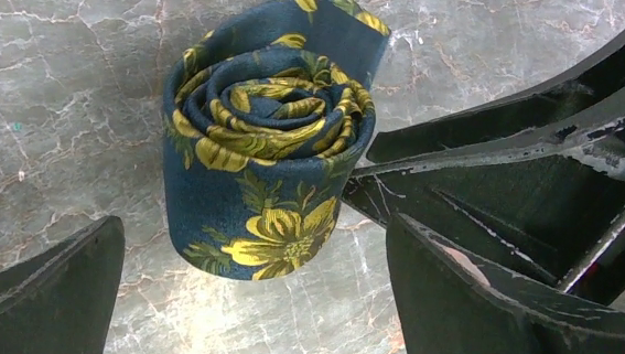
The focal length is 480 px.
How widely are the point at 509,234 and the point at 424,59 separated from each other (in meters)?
0.13

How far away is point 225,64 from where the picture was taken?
0.526 feet

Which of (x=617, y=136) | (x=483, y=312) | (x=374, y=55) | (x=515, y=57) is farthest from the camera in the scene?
(x=515, y=57)

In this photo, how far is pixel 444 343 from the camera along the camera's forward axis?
0.349 feet

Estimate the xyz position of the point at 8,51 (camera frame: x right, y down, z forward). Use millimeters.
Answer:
(-113, -47, 164)

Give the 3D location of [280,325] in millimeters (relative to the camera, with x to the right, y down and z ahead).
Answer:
(-16, 72, 230)

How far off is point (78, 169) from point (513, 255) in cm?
16.1

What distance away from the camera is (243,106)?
152 millimetres

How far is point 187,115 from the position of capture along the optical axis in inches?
5.92

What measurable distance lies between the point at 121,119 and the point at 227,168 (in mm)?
72

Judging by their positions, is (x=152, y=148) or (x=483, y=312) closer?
(x=483, y=312)

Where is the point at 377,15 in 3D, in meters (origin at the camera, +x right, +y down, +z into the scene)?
(0.033, -0.083, 0.249)

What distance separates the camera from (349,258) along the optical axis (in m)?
0.25

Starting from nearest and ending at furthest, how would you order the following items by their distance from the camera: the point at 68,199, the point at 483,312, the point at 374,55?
the point at 483,312
the point at 68,199
the point at 374,55

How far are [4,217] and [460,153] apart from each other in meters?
0.17

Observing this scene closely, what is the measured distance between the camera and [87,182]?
18.1cm

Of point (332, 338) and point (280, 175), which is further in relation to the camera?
point (332, 338)

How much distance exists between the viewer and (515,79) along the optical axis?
0.997 feet

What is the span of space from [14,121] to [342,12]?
14.6 centimetres

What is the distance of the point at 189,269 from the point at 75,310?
0.333ft

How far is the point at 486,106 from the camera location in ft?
0.65

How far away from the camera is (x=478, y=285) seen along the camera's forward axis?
0.09 meters
